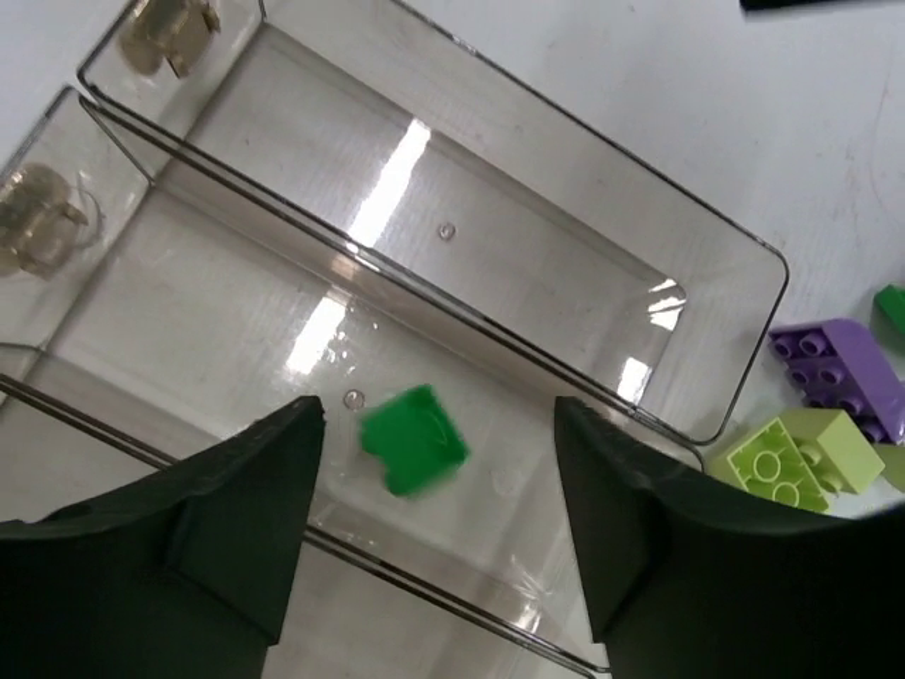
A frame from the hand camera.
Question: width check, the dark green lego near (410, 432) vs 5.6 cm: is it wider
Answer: No

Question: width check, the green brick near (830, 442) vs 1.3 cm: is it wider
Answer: Yes

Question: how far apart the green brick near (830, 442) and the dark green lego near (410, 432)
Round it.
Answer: approx 18 cm

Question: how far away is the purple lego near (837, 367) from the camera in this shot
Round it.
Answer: Depth: 24 cm.

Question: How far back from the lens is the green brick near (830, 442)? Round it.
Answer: It's 23 cm away.

